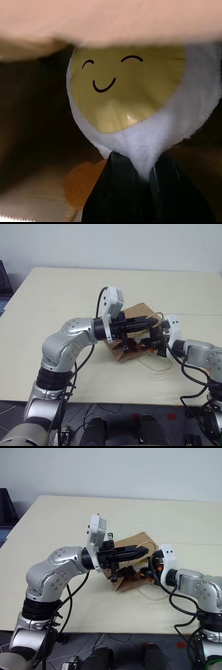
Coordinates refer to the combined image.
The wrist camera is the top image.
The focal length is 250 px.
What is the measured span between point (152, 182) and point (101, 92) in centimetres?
3.8

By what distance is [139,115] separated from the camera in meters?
0.080

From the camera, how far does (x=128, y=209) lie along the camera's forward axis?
0.204 ft

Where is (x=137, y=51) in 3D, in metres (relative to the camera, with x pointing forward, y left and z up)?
(0.089, -0.009, 0.021)

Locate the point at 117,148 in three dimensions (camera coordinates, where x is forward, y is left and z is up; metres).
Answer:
(0.084, -0.002, -0.013)

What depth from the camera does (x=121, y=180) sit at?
7.0cm

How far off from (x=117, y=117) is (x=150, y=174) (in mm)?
21

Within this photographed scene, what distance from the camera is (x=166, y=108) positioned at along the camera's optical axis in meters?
0.078

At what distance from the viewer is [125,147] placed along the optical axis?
0.081 meters

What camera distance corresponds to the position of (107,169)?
0.076m

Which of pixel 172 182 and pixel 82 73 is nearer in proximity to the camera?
pixel 172 182

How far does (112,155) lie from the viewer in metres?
0.083

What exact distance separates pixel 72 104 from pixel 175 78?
0.152 ft

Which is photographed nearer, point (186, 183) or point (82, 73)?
point (186, 183)

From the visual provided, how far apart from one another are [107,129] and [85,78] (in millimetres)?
25

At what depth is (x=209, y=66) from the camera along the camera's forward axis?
0.086m
